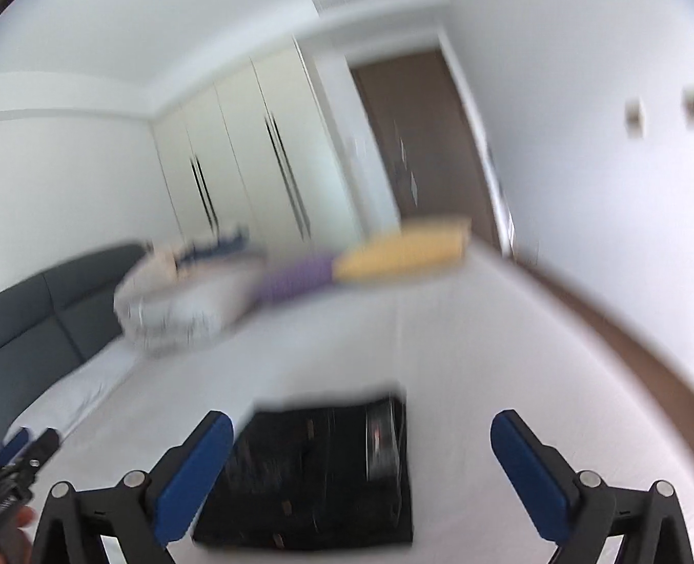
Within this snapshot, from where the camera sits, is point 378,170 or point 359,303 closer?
point 359,303

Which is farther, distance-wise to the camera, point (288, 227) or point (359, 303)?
point (288, 227)

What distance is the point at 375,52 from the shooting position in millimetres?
2829

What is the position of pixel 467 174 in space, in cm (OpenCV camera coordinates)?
(125.7, -117.2, 305.4)

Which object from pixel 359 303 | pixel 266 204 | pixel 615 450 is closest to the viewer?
pixel 615 450

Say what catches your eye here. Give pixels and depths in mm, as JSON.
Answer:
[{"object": "white bed", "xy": [488, 355], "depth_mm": 444}, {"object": "pants", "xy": [319, 472], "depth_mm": 298}]

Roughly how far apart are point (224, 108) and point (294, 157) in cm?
100.5

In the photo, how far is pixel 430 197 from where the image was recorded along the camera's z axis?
10.623 ft

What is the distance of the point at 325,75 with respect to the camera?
294.5 cm

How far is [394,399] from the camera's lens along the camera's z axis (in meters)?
0.397

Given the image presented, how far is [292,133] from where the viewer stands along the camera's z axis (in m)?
2.718

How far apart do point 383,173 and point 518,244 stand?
156.1cm

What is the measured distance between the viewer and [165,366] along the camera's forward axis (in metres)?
1.088

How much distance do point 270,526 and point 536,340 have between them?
440 mm

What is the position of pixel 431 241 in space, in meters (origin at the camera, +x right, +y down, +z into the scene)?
(0.278, -0.137, 1.015)

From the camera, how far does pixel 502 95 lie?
6.454 ft

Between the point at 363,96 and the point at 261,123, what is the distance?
1.134m

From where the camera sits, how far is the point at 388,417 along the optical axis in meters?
0.362
